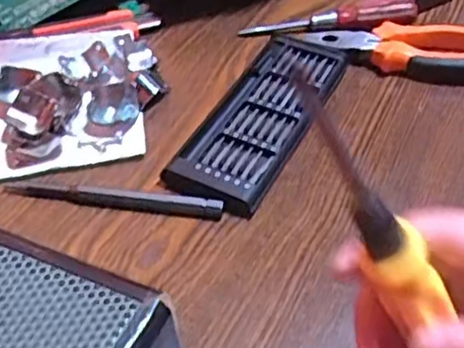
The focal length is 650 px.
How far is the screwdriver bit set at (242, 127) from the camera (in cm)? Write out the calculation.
Opposite edges: (308, 42), (205, 198)
Real size across the view ≈ 12.9 cm
Apparent size = √((308 - 205)² + (198 - 42)²) = 187 px
Depth = focal length · real size / apparent size = 650 · 12.9 / 187 = 44.8 cm
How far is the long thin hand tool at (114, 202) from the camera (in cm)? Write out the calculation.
Opposite edges: (5, 185), (223, 210)
Real size across the view ≈ 13.6 cm
Apparent size = √((223 - 5)² + (210 - 185)²) = 219 px
Depth = focal length · real size / apparent size = 650 · 13.6 / 219 = 40.4 cm
